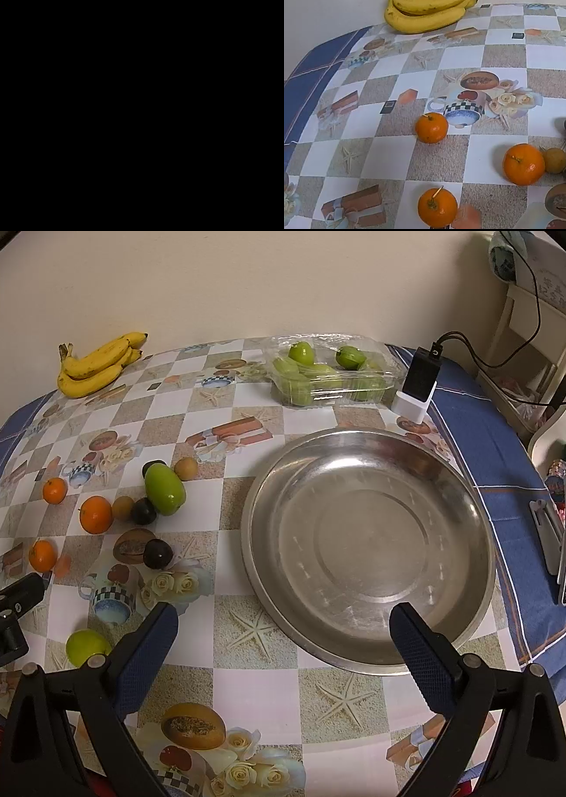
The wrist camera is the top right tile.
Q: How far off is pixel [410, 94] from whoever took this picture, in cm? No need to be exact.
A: 36 cm.
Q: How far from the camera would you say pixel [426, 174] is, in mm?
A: 258 mm.
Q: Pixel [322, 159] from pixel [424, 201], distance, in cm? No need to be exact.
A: 21 cm.
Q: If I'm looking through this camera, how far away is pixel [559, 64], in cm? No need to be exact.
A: 31 cm.
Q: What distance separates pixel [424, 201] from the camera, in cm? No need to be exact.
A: 20 cm.
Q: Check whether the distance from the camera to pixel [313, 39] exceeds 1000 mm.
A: Nope.
